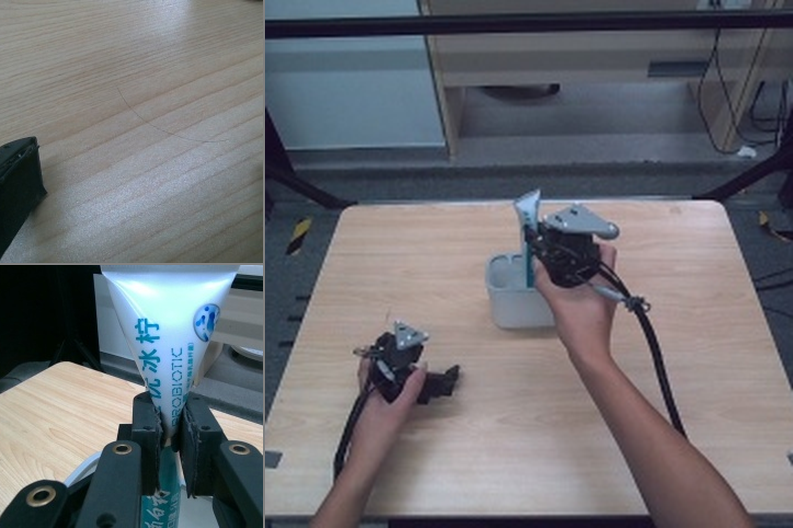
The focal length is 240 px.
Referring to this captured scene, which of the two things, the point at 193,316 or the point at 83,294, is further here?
the point at 83,294

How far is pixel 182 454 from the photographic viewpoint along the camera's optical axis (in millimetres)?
91

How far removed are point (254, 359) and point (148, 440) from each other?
1.80 metres

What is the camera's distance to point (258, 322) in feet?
3.69

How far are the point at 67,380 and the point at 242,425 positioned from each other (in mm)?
353

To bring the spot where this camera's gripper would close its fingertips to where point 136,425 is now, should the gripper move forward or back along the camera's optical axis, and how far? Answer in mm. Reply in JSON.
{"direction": "back", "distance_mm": 33}

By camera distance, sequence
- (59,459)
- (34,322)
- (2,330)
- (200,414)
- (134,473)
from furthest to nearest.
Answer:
(34,322) → (2,330) → (59,459) → (200,414) → (134,473)

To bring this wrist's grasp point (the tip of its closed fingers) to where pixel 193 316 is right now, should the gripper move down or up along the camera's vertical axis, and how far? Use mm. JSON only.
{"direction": "up", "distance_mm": 31}

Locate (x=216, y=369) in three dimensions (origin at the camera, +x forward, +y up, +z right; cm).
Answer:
(165.0, 19.0, 60.2)

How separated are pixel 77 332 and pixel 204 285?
4.917 ft

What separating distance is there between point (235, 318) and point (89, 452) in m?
1.12

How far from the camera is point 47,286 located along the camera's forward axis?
1.54 m

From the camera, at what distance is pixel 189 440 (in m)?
0.08

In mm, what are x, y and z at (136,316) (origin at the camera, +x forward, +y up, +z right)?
(74, 25, 2)

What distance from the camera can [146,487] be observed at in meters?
0.08

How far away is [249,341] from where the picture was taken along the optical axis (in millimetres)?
1194

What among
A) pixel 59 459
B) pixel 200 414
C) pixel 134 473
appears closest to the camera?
pixel 134 473

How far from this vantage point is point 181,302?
71mm

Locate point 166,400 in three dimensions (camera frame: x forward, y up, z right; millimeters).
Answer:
(87, -1, 13)

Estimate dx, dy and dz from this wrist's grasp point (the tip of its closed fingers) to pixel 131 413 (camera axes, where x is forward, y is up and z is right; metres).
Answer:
(0.303, -0.023, -0.016)

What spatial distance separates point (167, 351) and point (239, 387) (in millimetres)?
1541

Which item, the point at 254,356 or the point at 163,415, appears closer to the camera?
the point at 163,415

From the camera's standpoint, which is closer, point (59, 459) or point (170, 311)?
point (170, 311)

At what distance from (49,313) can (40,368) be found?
389mm

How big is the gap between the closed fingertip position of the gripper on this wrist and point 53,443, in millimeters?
296

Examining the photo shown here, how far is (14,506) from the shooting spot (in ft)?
0.18

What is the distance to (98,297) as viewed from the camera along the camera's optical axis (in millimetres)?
1561
